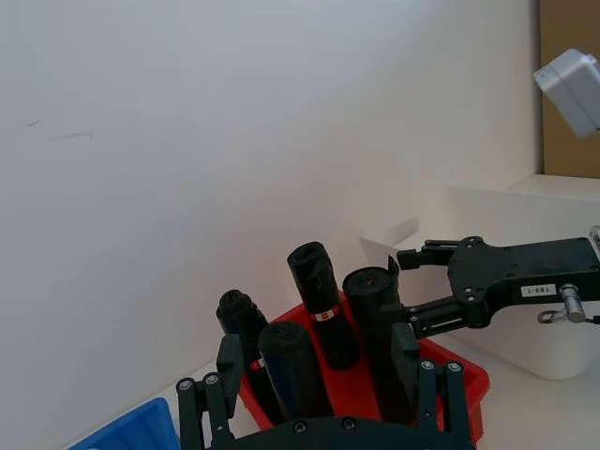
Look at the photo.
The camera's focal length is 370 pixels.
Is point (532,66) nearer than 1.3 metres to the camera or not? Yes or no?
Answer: Yes
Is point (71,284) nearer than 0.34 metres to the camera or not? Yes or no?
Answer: No
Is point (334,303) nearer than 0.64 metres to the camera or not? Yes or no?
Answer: Yes
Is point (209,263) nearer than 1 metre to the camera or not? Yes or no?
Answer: Yes
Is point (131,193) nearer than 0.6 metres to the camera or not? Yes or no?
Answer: Yes
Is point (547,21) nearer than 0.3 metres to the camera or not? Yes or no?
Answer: No
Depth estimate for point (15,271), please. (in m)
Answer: 0.401
